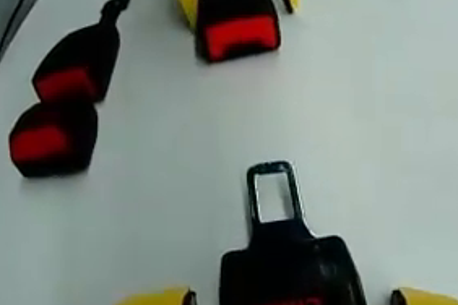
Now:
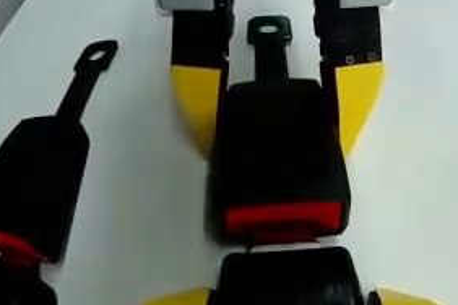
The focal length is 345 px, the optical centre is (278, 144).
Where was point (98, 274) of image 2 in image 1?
[128, 101]
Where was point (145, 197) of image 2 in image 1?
[159, 58]
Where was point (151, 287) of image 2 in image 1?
[166, 97]
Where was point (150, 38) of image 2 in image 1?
out of view
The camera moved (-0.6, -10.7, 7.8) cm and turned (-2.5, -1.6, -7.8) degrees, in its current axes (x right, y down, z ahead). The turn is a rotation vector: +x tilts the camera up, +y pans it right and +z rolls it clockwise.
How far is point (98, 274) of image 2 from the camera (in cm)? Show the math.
In image 1: (128, 101)
Lens distortion: too large to triangulate
Depth: about 12.9 cm
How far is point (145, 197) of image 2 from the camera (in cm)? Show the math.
In image 1: (159, 58)
Lens distortion: too large to triangulate
Depth: about 15.2 cm
